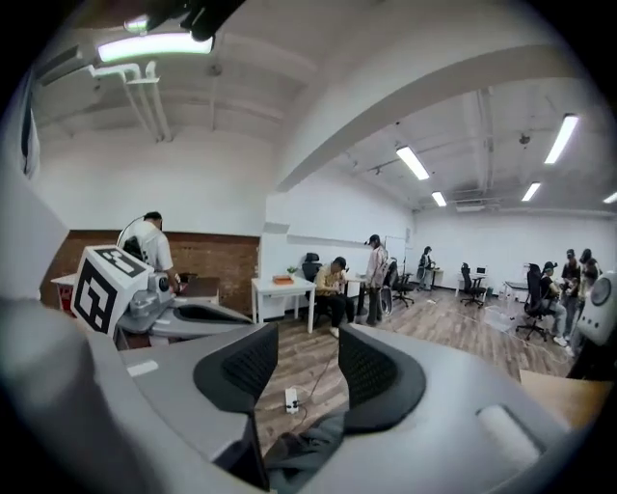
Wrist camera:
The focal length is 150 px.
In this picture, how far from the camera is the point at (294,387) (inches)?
I'd estimate 45.0 in.
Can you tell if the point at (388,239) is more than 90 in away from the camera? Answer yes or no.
yes
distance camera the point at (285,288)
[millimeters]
Looks like 2022 mm.
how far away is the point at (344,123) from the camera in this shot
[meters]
Maybe 0.927 m.
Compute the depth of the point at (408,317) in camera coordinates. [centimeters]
The depth is 259.9 cm.
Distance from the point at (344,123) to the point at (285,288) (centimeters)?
197.4 cm
